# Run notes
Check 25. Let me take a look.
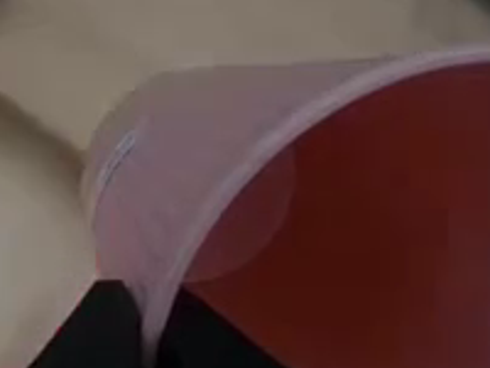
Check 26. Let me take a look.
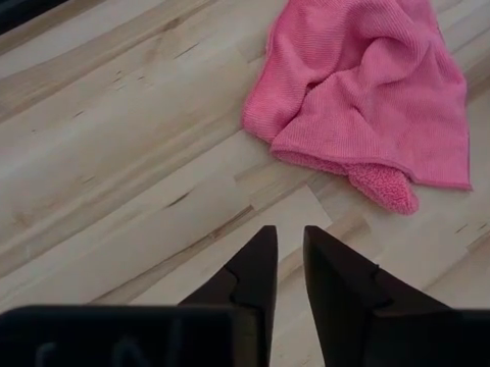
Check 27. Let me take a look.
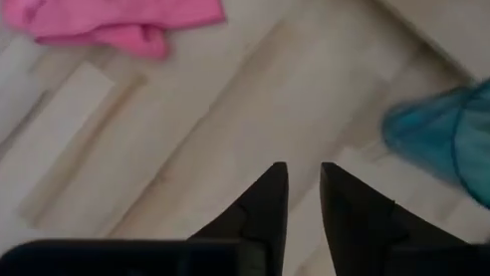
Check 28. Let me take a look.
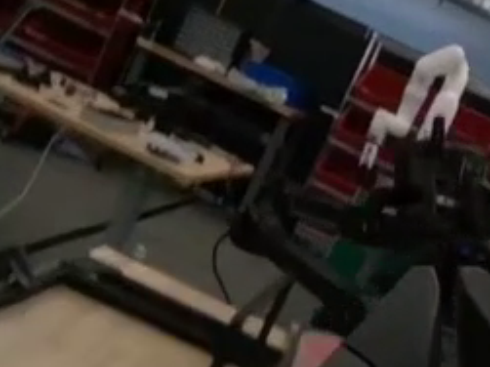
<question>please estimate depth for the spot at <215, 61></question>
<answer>425.3 centimetres</answer>
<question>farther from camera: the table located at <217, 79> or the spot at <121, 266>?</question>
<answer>the table located at <217, 79></answer>
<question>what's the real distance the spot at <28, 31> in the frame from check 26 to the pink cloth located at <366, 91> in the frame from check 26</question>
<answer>29.1 centimetres</answer>
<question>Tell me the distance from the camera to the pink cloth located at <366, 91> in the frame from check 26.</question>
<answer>26.9 centimetres</answer>
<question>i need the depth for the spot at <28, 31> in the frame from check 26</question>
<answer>29.1 centimetres</answer>
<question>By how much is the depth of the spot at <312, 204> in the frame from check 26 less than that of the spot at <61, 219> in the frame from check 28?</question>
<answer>303.6 centimetres</answer>
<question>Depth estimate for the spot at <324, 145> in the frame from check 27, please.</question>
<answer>34.4 centimetres</answer>
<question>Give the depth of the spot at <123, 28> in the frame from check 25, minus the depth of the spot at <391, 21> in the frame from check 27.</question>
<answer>10.2 centimetres</answer>
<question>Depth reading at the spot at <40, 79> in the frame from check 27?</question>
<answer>35.5 centimetres</answer>
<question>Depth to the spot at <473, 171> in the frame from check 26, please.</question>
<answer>29.9 centimetres</answer>
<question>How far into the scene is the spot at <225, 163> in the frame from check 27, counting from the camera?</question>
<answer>35.1 centimetres</answer>
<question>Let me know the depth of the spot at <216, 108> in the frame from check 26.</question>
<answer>29.2 centimetres</answer>
